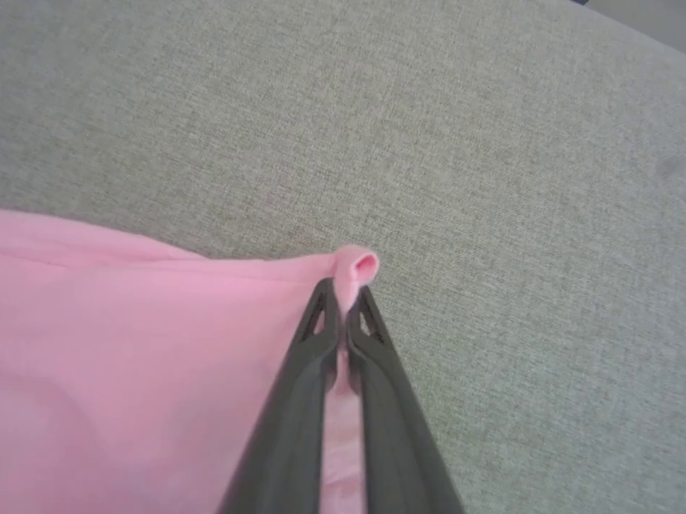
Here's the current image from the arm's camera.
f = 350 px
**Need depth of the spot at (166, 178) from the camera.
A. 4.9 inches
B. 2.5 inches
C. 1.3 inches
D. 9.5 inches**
A.

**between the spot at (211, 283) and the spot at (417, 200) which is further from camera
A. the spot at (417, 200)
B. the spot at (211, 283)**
A.

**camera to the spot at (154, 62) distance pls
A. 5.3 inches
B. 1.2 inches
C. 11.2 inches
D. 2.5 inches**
A.

